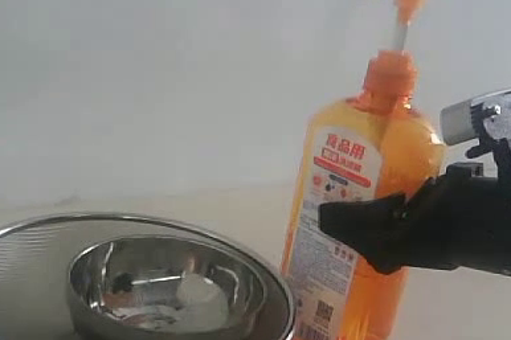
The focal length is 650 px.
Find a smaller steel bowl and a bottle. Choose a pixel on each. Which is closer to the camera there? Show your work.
Smaller steel bowl: at (163, 306), depth ~ 47.7 cm
Bottle: at (371, 147), depth ~ 38.1 cm
Depths: 38.1 < 47.7
Answer: bottle
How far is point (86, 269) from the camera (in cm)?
45.7
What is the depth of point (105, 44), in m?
0.650
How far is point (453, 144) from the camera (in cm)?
37.2
